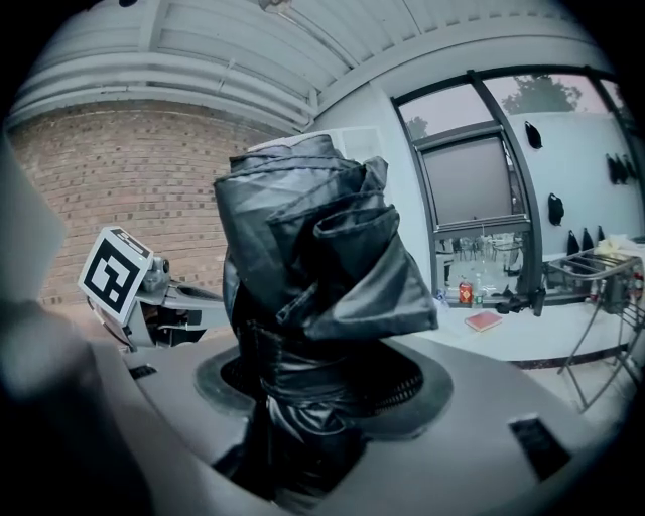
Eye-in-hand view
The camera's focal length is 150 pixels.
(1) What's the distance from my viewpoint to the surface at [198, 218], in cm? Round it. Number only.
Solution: 91
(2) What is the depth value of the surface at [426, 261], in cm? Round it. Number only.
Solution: 98
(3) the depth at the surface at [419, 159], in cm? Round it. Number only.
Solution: 112
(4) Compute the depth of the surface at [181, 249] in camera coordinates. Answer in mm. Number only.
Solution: 830
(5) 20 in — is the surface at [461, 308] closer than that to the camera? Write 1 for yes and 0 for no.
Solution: 0
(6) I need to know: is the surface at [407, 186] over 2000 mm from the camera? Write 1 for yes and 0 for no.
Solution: 0
